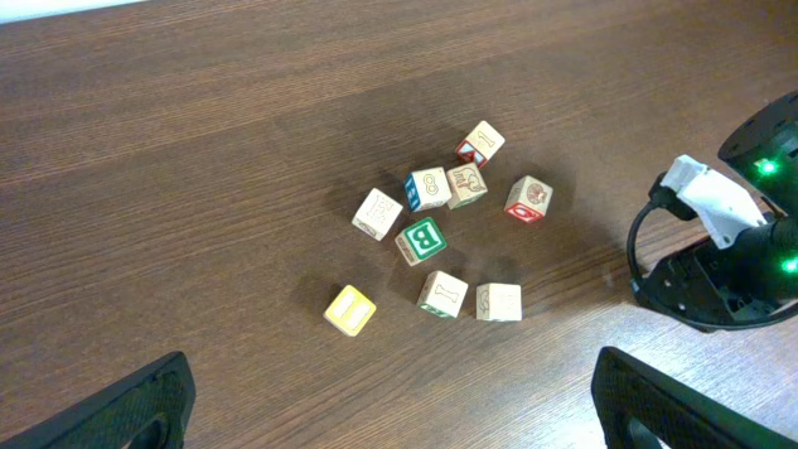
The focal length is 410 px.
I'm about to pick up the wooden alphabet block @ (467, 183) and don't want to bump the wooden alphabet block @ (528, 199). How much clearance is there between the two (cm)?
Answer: 3.3 centimeters
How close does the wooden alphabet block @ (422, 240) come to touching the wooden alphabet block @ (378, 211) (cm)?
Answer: 1.1 centimeters
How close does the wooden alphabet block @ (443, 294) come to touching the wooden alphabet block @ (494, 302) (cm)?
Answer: 1.8 centimeters
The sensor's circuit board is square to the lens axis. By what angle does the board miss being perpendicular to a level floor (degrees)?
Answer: 70°
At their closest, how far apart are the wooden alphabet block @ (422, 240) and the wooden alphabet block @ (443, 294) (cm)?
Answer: 1.2 centimeters
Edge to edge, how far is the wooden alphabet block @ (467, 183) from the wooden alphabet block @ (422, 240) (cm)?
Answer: 3.3 centimeters
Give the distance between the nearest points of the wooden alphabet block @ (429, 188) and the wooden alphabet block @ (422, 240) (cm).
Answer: 1.2 centimeters
